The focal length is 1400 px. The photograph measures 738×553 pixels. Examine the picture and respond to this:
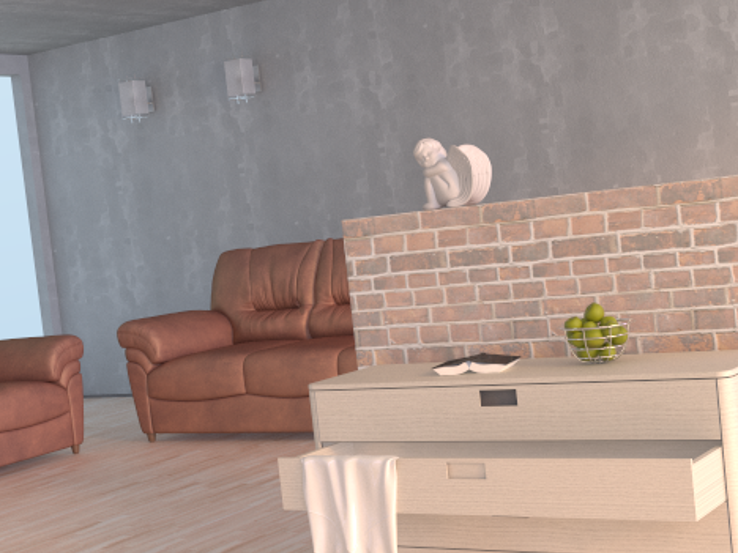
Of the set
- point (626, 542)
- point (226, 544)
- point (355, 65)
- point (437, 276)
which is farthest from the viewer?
point (355, 65)

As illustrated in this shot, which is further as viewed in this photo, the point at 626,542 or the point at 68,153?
the point at 68,153

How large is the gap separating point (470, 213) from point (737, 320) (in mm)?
817

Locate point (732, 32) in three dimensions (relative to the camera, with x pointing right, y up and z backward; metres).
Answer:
(1.84, 1.24, -7.32)

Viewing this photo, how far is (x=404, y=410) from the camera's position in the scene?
12.2ft

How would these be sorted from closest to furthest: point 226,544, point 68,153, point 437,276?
point 437,276 → point 226,544 → point 68,153

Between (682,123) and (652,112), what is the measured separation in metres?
0.17

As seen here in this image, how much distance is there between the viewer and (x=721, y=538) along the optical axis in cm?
331

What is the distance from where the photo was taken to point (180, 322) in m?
7.51

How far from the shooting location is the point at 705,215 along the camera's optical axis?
12.2 feet

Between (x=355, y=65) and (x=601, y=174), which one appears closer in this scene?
(x=601, y=174)

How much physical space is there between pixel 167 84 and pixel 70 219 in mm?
1299

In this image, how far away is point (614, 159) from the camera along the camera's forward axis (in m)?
7.70

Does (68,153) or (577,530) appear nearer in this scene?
(577,530)

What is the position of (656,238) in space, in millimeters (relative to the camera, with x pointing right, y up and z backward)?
(766, 99, -3803)

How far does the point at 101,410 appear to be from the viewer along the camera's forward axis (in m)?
9.02

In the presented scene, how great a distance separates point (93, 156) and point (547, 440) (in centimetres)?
667

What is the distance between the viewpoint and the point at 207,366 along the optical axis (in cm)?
705

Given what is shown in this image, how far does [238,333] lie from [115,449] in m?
0.98

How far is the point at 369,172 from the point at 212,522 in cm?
375

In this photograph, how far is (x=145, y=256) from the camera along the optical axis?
9.47m

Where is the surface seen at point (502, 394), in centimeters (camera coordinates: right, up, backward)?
(34, -30, -361)

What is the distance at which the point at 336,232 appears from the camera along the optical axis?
28.4 ft
